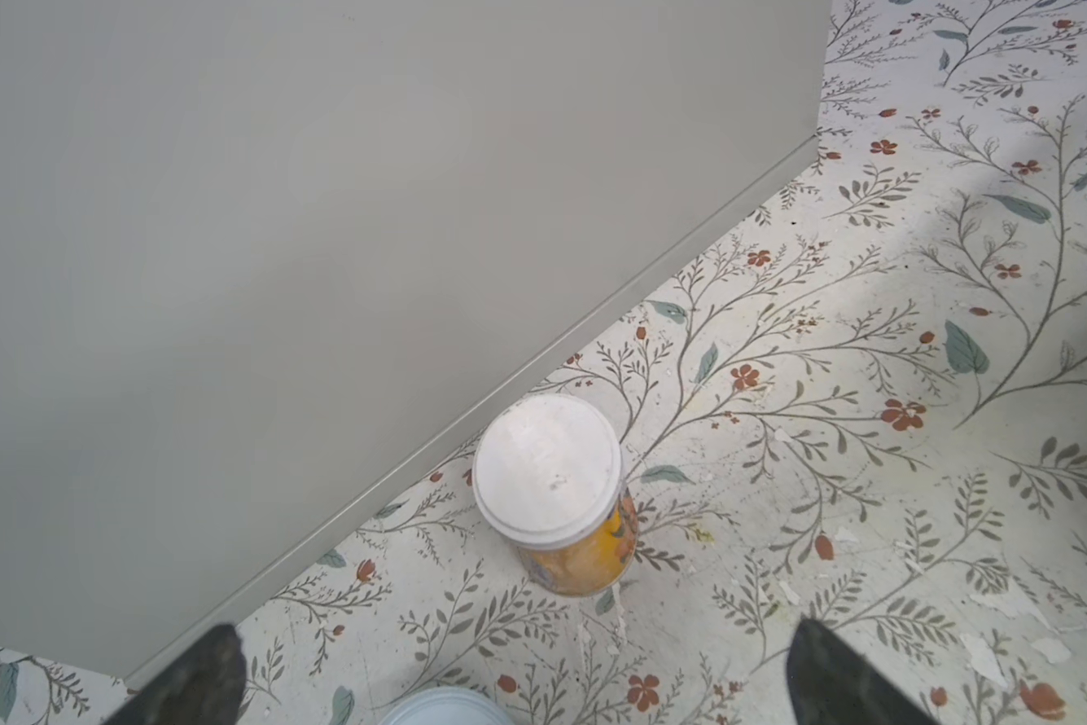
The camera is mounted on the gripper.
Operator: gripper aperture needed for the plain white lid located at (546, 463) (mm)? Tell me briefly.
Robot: Best guess: 64 mm.
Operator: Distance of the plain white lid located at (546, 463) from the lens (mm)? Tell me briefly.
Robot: Somewhere near 235 mm.
